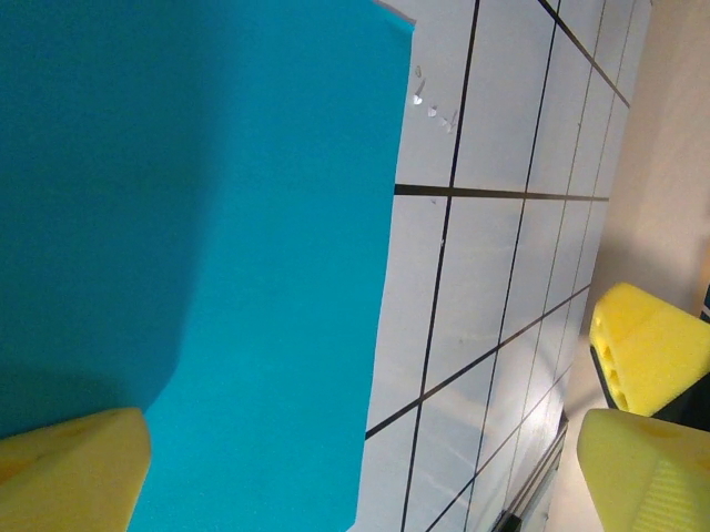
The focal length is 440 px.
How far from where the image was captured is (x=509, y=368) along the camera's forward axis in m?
0.324

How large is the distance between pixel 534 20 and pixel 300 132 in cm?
17.6

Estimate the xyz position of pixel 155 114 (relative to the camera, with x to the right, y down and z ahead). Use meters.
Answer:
(-0.039, -0.031, 0.087)

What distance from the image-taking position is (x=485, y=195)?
0.728 feet

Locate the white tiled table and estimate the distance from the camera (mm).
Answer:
(489, 276), 251 mm

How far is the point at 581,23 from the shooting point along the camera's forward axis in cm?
28.3

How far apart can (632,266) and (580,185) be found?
0.788 ft

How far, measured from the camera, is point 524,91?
231 millimetres

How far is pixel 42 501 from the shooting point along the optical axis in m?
0.064

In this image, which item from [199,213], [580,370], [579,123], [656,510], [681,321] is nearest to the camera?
[656,510]

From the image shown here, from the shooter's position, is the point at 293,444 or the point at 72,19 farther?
the point at 293,444

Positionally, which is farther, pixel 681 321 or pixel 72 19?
pixel 681 321

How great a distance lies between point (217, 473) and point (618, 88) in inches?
18.40

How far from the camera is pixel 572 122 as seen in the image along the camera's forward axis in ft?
1.038

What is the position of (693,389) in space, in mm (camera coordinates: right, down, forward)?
(147, 52, 188)

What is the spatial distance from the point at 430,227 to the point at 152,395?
12.4 centimetres

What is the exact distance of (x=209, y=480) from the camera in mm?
119

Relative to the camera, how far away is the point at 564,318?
0.438 m
